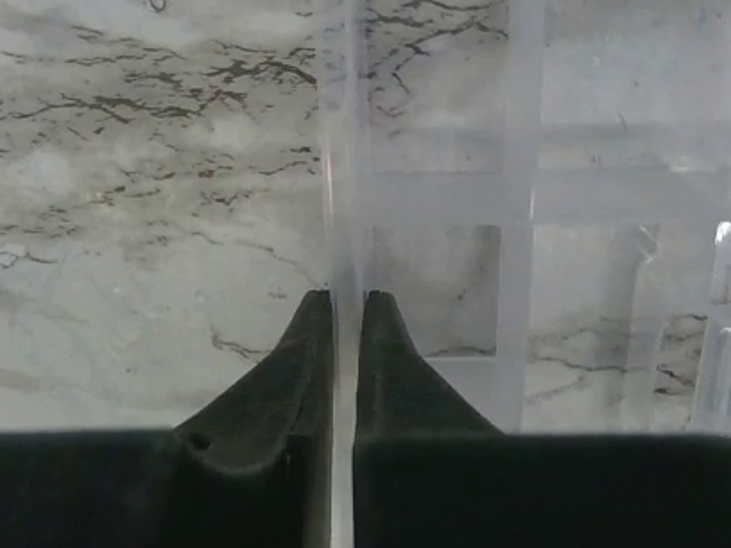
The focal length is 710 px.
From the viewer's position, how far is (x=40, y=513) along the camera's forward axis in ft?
0.109

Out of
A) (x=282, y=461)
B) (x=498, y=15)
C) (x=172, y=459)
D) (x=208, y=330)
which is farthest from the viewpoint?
(x=208, y=330)

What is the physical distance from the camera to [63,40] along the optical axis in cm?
14.0

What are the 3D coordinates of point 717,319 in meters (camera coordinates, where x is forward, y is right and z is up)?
(0.162, 0.082, -0.011)

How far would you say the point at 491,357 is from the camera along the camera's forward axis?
6.61 inches

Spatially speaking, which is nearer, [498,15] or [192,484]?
[192,484]

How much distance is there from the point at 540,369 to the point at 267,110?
0.287 ft

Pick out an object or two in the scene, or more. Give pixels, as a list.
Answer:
- clear panel (613,142)

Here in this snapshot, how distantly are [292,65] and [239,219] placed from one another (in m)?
0.036

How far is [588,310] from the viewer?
162mm

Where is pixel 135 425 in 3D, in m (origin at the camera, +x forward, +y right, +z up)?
(0.178, -0.057, -0.037)

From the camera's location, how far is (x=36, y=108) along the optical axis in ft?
0.478

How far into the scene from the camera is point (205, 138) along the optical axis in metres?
0.148

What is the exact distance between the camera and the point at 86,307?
165 millimetres

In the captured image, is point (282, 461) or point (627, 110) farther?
point (627, 110)

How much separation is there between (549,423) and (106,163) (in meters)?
0.120

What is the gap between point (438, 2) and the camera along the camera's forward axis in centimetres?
13.5

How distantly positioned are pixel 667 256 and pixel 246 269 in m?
0.095
